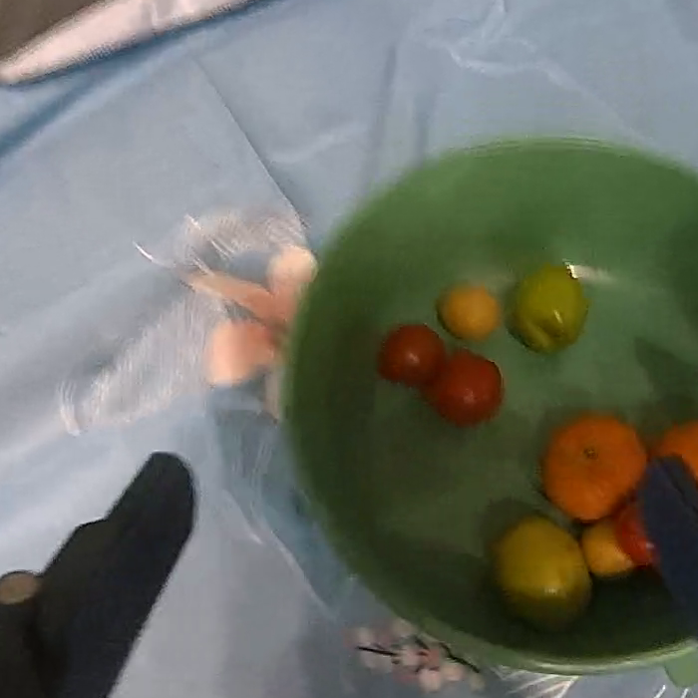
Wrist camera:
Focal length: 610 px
Vertical direction of the green fruit seen at (550, 308) from the yellow fruit seen at (540, 572) in the frame: up
With the camera unmoved, the horizontal direction the yellow fruit seen at (540, 572) must move in to be centred is left.
the way the green fruit seen at (550, 308) has to move sideways to be horizontally centred in the shot: left.
